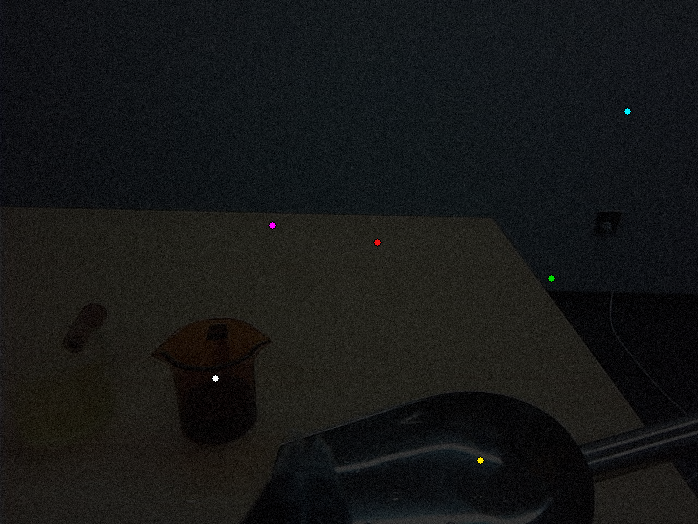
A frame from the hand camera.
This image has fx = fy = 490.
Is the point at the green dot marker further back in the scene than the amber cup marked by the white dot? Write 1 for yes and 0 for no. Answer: 1
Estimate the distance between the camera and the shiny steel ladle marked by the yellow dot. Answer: 11.1 inches
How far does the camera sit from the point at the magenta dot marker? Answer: 27.0 inches
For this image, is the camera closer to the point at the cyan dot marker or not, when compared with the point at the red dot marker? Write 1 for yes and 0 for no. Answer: 0
